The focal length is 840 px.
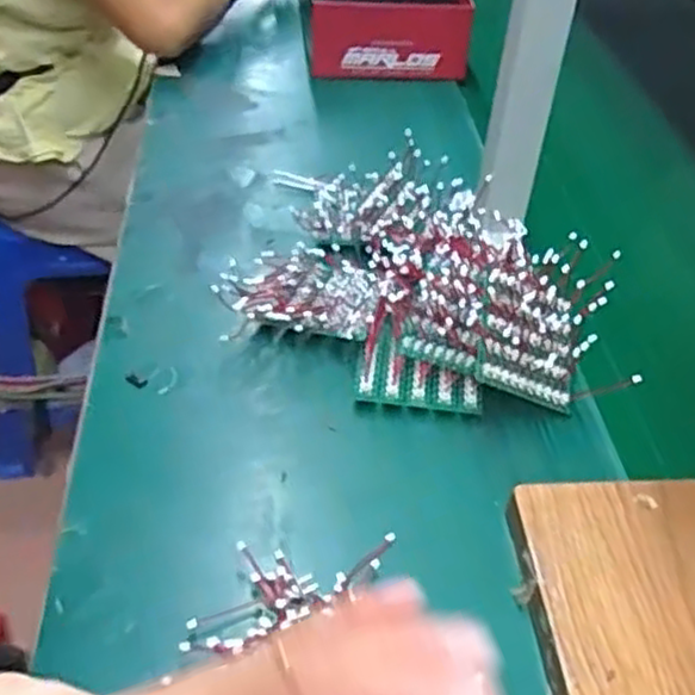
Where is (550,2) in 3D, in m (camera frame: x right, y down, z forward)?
(0.153, -0.260, 0.608)

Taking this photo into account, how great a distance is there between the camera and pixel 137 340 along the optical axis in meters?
0.624

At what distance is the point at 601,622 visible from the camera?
0.438 meters

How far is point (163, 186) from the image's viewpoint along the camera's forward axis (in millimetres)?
768

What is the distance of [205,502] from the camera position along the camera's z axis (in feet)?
1.701

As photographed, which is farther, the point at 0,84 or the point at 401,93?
the point at 0,84

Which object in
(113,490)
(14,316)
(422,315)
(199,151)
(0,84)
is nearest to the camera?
(113,490)

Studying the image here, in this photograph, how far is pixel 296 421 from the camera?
569mm

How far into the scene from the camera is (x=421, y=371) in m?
0.580

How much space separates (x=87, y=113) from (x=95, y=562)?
0.781 meters

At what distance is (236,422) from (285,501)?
0.232 feet

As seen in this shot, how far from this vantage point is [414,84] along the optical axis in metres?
0.984

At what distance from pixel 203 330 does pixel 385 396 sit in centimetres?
15.2

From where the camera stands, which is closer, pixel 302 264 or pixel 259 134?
pixel 302 264

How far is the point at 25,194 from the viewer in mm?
1151

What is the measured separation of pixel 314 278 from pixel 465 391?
138mm

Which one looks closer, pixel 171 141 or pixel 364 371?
pixel 364 371

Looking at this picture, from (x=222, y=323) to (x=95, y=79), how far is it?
24.35 inches

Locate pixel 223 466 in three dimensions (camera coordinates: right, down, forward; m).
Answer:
(-0.076, 0.074, 0.539)

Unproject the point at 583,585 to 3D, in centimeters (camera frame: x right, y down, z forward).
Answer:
(12.8, 12.8, 45.3)

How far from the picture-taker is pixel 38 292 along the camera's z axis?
147.4 centimetres

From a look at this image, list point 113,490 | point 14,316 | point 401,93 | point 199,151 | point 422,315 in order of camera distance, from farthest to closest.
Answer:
1. point 14,316
2. point 401,93
3. point 199,151
4. point 422,315
5. point 113,490

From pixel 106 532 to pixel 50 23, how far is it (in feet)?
2.658
